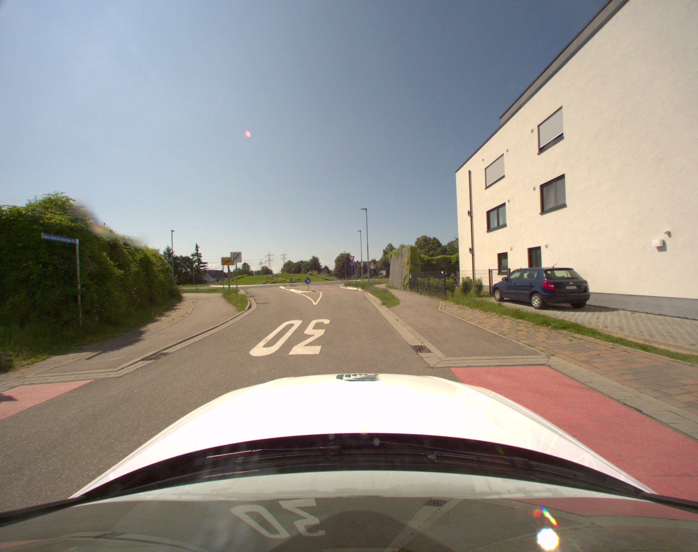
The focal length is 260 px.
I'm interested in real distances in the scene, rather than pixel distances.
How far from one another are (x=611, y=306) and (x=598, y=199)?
384 cm

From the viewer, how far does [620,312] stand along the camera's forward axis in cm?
819

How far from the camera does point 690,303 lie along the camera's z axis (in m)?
7.05

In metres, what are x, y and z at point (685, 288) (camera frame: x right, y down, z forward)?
(9.09, 0.38, 7.17)

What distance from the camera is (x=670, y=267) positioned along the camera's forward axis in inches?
294

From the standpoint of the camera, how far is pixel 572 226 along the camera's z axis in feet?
34.9

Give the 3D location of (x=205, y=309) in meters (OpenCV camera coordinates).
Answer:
(-8.24, 1.89, 14.47)

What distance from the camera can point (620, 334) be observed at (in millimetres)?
5799

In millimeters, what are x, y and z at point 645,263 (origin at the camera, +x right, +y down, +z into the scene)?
(9041, -345, 8106)

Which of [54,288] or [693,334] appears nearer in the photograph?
[693,334]

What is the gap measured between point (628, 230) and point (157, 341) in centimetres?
1467

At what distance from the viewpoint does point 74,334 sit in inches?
282

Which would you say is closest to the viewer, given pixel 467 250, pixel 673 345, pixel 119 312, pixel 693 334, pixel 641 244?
pixel 673 345

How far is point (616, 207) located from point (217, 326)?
555 inches

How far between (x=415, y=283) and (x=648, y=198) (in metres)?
13.6

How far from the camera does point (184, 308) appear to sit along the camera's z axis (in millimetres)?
15617

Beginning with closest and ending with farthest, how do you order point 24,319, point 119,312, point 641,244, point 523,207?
point 24,319 → point 641,244 → point 119,312 → point 523,207

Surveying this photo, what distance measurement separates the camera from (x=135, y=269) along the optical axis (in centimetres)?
1185

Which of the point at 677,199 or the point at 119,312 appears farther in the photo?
the point at 119,312

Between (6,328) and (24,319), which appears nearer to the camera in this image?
(6,328)

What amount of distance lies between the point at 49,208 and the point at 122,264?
4026mm

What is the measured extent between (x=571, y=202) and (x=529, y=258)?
11.3 ft

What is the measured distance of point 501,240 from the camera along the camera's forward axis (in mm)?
15764
